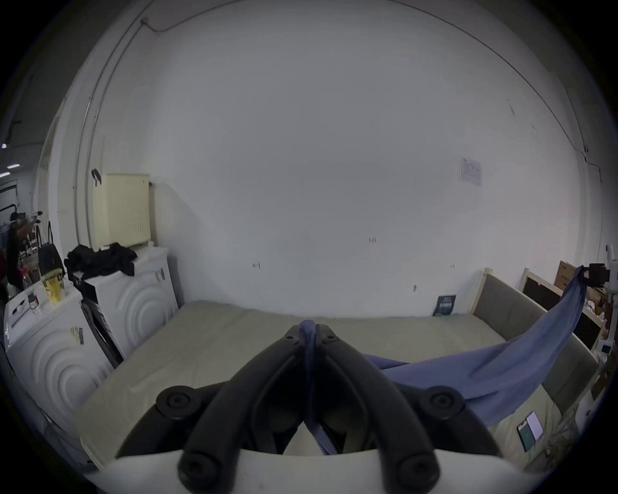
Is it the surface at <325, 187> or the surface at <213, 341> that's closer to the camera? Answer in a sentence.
Out of the surface at <325, 187> and the surface at <213, 341>, closest to the camera is the surface at <213, 341>.
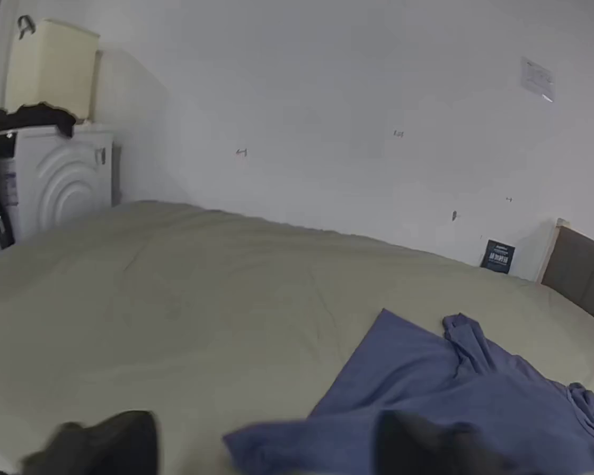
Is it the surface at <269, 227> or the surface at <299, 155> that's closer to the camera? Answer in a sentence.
Out of the surface at <269, 227> and the surface at <299, 155>, closest to the camera is the surface at <269, 227>.
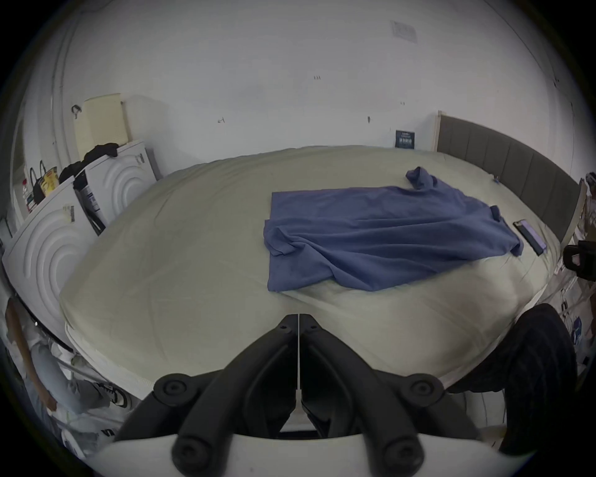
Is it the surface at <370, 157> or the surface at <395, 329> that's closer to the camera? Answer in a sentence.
Out of the surface at <370, 157> and the surface at <395, 329>, closest to the camera is the surface at <395, 329>.
